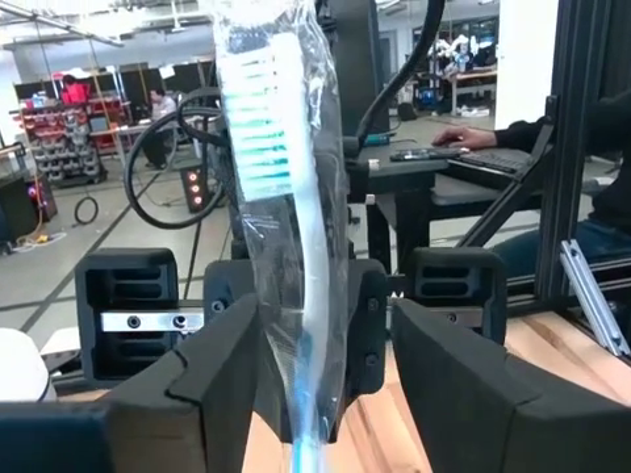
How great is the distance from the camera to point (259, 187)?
11.1cm

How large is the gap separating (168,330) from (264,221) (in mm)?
121

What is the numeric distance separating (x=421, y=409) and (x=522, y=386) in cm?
2.9

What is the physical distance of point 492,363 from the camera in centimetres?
7.2

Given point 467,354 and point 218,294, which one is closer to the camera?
point 467,354

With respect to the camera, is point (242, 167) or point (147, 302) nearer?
point (242, 167)

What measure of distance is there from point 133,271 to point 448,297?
0.534 feet

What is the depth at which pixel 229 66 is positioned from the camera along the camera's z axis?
108 mm

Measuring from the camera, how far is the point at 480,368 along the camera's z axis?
0.231ft

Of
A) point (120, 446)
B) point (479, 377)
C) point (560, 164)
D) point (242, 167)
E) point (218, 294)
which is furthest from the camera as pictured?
point (560, 164)

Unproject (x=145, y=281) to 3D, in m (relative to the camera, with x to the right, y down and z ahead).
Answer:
(-0.087, 0.023, 0.212)

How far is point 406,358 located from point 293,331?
0.04m

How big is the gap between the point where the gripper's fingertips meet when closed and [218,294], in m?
0.10

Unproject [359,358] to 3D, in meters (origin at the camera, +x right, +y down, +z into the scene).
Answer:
(0.020, 0.056, 0.198)

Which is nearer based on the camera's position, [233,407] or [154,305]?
[233,407]

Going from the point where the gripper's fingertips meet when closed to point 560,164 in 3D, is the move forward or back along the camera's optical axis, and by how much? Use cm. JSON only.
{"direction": "forward", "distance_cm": 43.8}

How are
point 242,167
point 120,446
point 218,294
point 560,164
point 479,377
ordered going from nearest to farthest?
point 120,446
point 479,377
point 242,167
point 218,294
point 560,164

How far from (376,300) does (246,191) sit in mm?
107

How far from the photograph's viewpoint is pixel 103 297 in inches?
8.14

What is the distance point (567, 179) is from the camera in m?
0.56

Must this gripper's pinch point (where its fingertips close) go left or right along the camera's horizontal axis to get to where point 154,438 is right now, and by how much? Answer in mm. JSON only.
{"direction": "left", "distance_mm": 20}

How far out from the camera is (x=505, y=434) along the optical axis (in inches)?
2.43

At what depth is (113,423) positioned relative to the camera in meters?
0.04

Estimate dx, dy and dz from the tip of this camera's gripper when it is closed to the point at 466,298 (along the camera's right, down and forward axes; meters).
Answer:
(0.075, 0.012, 0.115)

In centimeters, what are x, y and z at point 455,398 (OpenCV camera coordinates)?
(2.4, 2.8, 7.5)

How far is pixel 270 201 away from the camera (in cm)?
11.1
